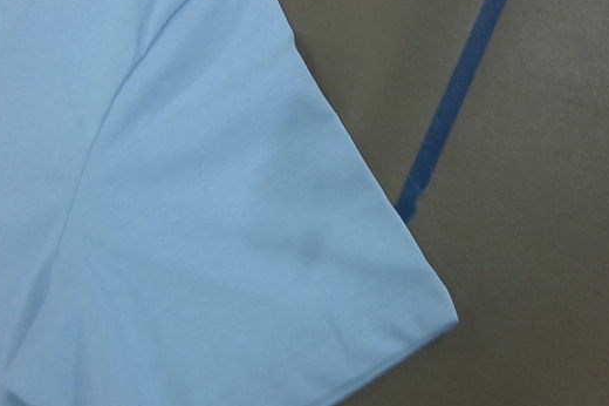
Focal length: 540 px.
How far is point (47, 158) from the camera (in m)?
0.280
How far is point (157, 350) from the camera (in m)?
0.252
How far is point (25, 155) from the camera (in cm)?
28.2
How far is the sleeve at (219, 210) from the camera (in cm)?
25.9
